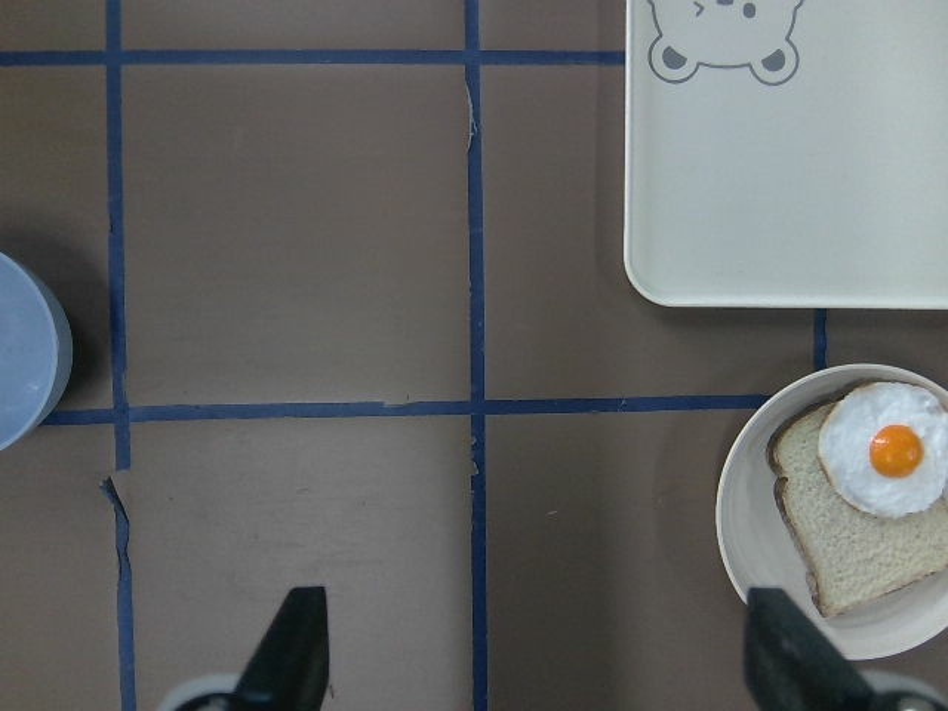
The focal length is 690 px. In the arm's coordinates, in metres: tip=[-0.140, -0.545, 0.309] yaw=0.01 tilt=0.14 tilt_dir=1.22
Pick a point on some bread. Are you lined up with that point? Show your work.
Bread: at (861, 556)
Where the gripper would land: (478, 452)
Gap right in the image ≈ 0.257 m
Gap up in the image ≈ -0.076 m
Image right, in the arm's axes = (cos(yaw), sin(yaw)) = (cos(0.01), sin(0.01)) = (1.000, 0.010)
Image up, in the arm's axes = (-sin(yaw), cos(yaw)) = (-0.010, 1.000)
Move = gap right · image right + gap up · image up = 0.257 · (1.000, 0.010) + (-0.076) · (-0.010, 1.000) = (0.258, -0.073) m
Target = tip + move = (-0.140, -0.545) + (0.258, -0.073) = (0.118, -0.618) m
Length of the move = √(0.258² + (-0.073)²) = 0.268 m
Lined up (within 0.02 m)? 0.268 ≥ 0.02, so no
